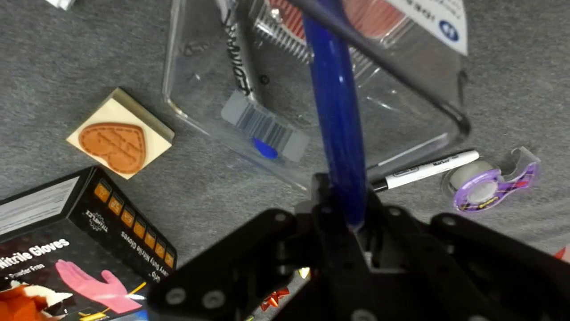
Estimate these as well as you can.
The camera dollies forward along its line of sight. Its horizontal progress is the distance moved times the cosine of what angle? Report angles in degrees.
About 51 deg.
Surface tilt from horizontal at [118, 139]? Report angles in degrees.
About 3 deg.
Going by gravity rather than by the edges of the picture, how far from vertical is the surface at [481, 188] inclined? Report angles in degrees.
About 88 deg.
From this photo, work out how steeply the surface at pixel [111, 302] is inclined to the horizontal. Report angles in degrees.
About 2 deg.
